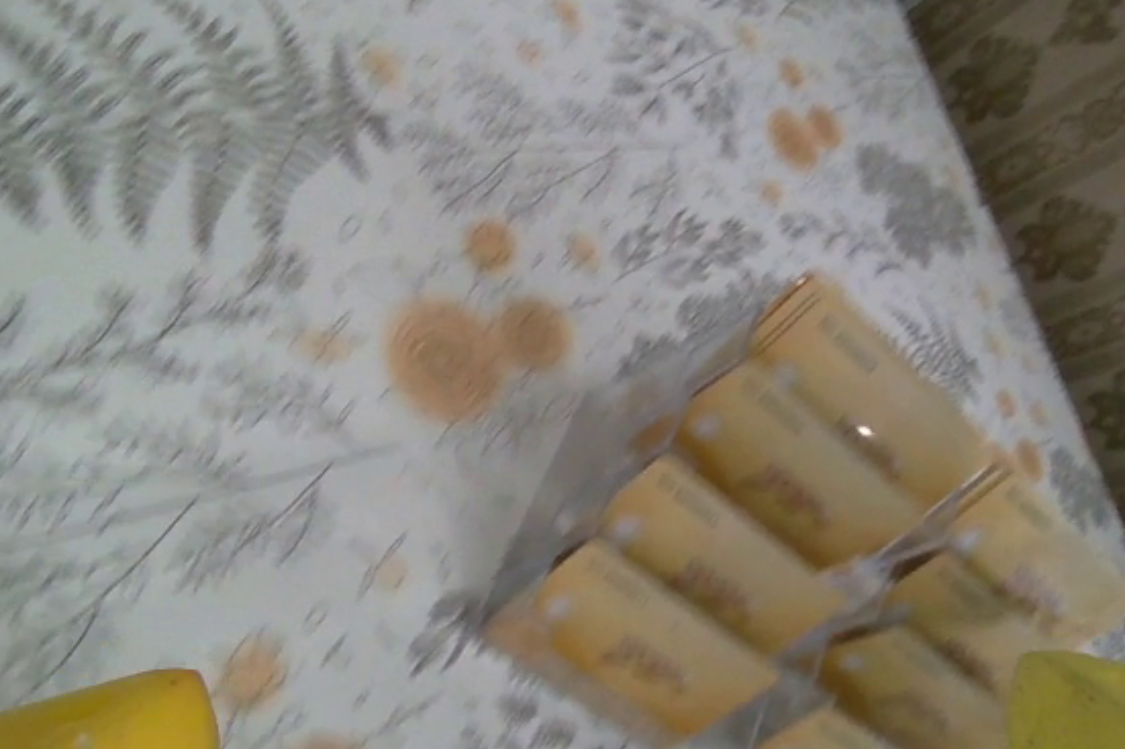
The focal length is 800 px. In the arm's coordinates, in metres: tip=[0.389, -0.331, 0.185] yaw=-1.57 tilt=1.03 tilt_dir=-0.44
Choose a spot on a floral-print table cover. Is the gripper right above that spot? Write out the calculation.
Floral-print table cover: at (311, 203)
Going straight down, the gripper lands at: (260, 746)
Gap right in the picture ≈ -0.012 m (as if seen from straight overhead; perspective puts the point's pixel right of the landing spot)
Gap up in the picture ≈ 0.173 m
Picture right, in the arm's axes = (cos(yaw), sin(yaw)) = (cos(-1.57), sin(-1.57)) = (0.001, -1.000)
Picture up, in the arm's axes = (-sin(yaw), cos(yaw)) = (1.000, 0.001)
Move = gap right × picture right + gap up × picture up = -0.012 × (0.001, -1.000) + 0.173 × (1.000, 0.001) = (0.173, 0.012) m
New position = tip + move = (0.389, -0.331) + (0.173, 0.012) = (0.562, -0.319) m
Length of the move = √(0.173² + 0.012²) = 0.173 m
Lined up (within 0.02 m)? 0.173 ≥ 0.02, so no
